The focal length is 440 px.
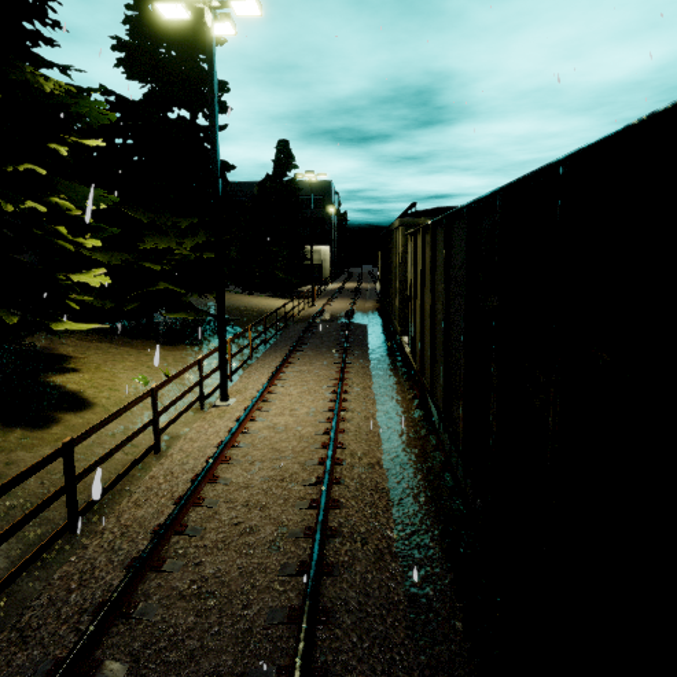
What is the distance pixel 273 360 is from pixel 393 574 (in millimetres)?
11233

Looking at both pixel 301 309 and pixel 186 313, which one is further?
pixel 301 309

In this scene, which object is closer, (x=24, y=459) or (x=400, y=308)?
(x=24, y=459)

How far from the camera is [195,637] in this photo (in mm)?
4647

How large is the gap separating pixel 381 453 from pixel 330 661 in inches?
183

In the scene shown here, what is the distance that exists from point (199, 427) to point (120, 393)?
2412mm

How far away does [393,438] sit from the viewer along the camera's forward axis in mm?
9476

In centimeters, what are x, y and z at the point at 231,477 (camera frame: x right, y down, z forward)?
(-186, 238, 781)

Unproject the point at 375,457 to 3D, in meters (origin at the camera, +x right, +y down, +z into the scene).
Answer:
(0.71, 2.27, 8.65)

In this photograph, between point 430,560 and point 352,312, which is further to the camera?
point 352,312

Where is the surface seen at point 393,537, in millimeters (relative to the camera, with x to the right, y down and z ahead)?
(756, 2733, 6318)

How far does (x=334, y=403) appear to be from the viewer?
11.5 m

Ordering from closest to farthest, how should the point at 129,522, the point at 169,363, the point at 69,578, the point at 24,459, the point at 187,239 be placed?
the point at 69,578 → the point at 129,522 → the point at 24,459 → the point at 169,363 → the point at 187,239

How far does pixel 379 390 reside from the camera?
12.8 metres

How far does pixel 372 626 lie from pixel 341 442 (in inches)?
169

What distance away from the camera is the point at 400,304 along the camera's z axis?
12.6m

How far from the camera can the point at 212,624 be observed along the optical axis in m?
4.81

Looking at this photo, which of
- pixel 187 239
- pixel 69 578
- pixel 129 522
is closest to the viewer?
pixel 69 578

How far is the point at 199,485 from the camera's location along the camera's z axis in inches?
289

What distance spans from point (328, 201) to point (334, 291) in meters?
24.1

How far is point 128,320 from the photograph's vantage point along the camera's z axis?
63.0ft

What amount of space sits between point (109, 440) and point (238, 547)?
450cm

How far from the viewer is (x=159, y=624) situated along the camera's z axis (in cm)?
481
